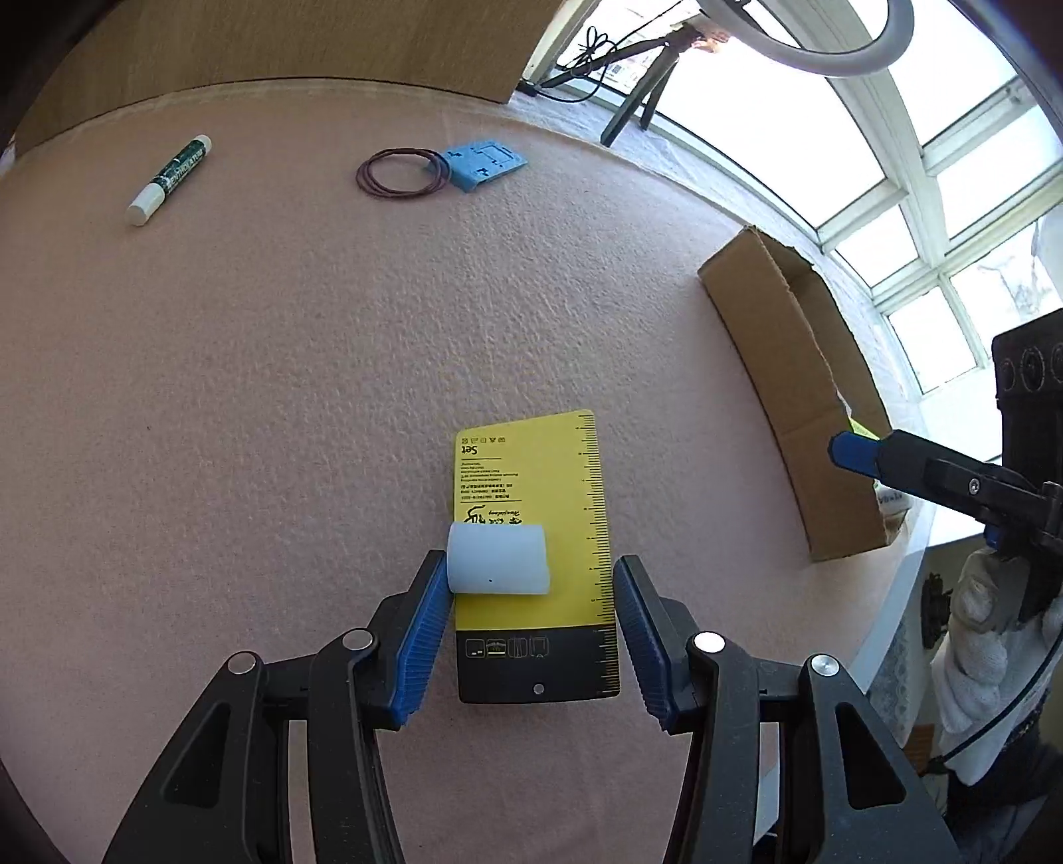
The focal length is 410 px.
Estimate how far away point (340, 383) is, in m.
0.139
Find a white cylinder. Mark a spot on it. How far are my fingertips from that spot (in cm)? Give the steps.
Where the fingertips would meet: pixel (532, 559), depth ≈ 13.1 cm
White cylinder: pixel (489, 559), depth ≈ 11.4 cm
Forward = object depth - fingertip depth = 11.4 - 13.1 = -1.7 cm
Right of the fingertips ≈ -1.2 cm
Down from the fingertips ≈ -0.4 cm
Distance = √(forward² + right² + down²) = √((-1.7)² + (-1.2)² + (-0.4)²) = 2.1 cm
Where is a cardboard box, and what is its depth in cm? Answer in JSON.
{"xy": [795, 343], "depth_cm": 23.3}
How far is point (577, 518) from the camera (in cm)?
12.8
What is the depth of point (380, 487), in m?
0.134
